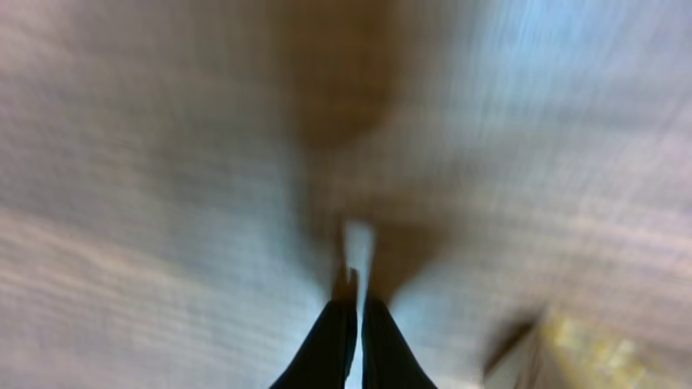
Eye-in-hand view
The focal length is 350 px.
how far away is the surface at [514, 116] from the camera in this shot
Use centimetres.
7.0 centimetres

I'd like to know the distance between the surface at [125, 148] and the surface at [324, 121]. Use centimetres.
4.7 centimetres

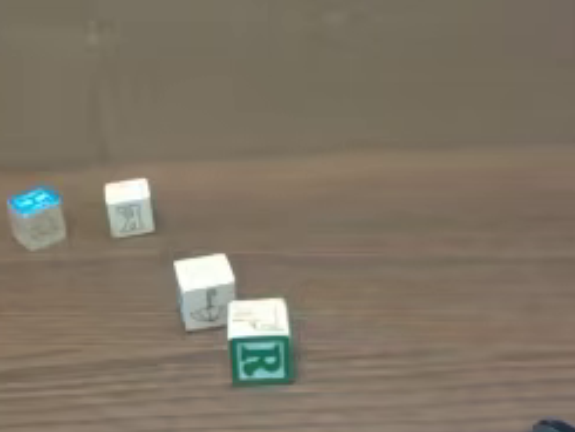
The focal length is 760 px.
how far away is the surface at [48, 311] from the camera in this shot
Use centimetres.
45.1 centimetres

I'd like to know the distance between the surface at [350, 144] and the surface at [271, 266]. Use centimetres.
17.8 centimetres

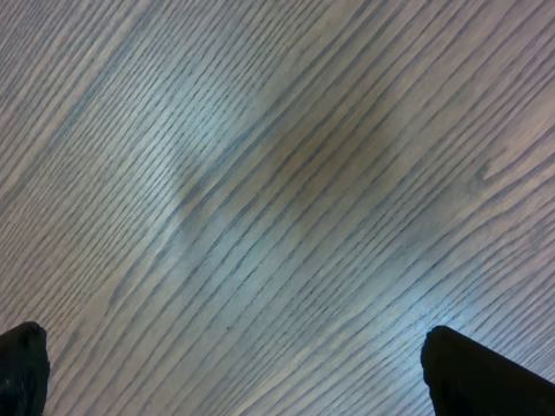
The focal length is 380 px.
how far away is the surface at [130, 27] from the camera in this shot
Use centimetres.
20.3 centimetres

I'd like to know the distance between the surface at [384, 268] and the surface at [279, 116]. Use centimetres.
11.3 centimetres

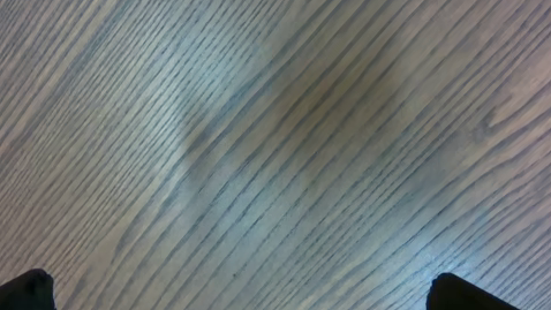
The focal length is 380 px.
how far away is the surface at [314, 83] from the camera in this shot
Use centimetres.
21.9 centimetres

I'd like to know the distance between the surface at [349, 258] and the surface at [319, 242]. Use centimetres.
2.2 centimetres

